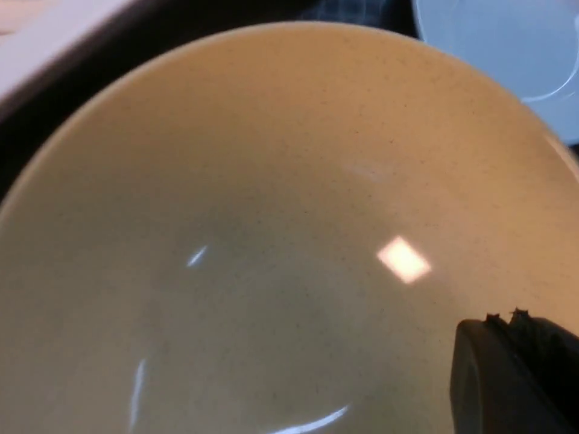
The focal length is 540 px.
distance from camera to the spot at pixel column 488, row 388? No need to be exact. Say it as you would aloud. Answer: Ninety-five millimetres.
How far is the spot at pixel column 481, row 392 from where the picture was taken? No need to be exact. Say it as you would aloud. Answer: Ninety-six millimetres.
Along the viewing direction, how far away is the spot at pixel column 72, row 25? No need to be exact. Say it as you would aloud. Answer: One hundred ninety-two millimetres.
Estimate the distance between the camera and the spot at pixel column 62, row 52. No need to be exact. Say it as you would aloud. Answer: One hundred eighty-nine millimetres.
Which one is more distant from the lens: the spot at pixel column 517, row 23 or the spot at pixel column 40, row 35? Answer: The spot at pixel column 517, row 23.
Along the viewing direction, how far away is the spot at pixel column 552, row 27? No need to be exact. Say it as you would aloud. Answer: Three hundred two millimetres.
